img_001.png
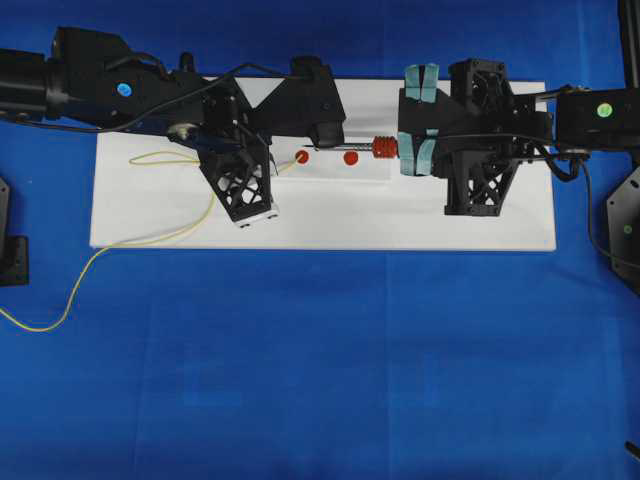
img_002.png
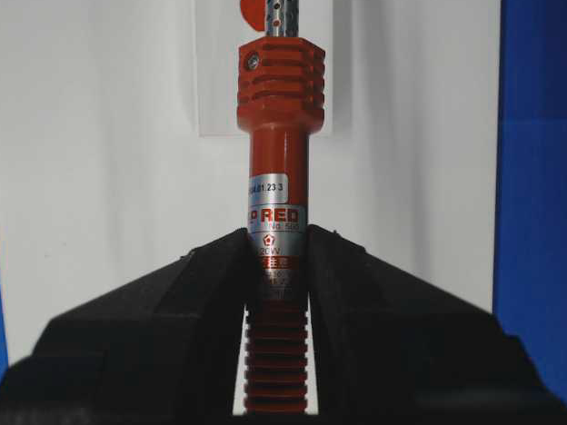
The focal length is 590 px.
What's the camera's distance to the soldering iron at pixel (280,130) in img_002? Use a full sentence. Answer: Measured from the camera, the soldering iron at pixel (280,130) in img_002 is 15.5 centimetres away.
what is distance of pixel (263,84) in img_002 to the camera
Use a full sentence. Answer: Pixel (263,84) in img_002 appears at a camera distance of 15.3 centimetres.
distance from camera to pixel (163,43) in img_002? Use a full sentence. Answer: Pixel (163,43) in img_002 lies at roughly 24.4 centimetres from the camera.
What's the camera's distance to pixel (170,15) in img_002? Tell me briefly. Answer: Pixel (170,15) in img_002 sits 24.3 centimetres from the camera.
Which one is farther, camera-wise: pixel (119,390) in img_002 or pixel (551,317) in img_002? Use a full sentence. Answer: Depth comparison of pixel (119,390) in img_002 and pixel (551,317) in img_002: the farther is pixel (551,317) in img_002.
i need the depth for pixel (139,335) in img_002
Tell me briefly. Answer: Pixel (139,335) in img_002 sits 7.7 centimetres from the camera.
